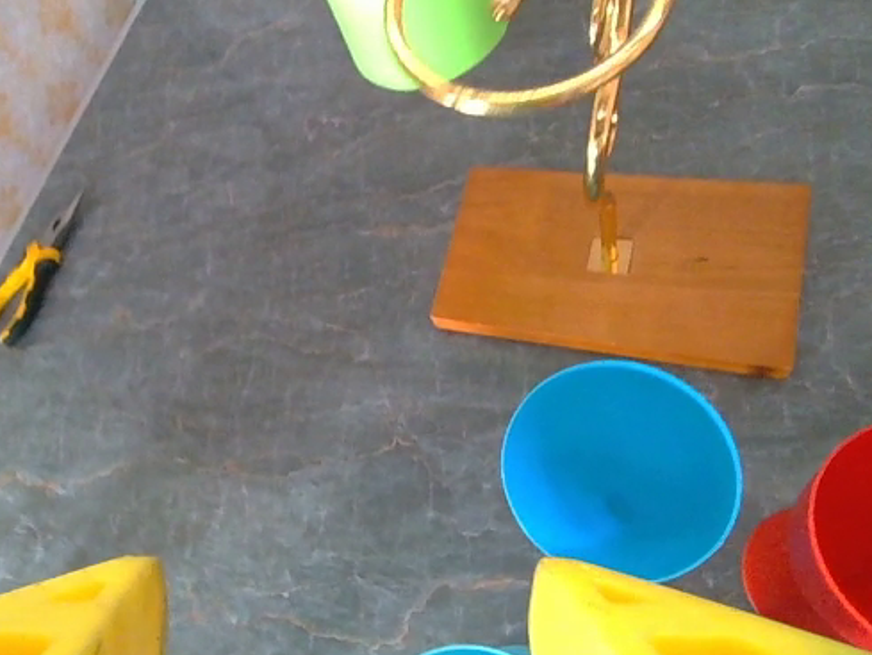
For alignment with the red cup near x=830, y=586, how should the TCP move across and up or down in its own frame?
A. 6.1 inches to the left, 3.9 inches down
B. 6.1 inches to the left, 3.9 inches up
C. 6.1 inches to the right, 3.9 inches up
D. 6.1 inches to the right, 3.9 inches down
D
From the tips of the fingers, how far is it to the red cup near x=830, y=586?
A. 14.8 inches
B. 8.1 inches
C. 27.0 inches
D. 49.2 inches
B
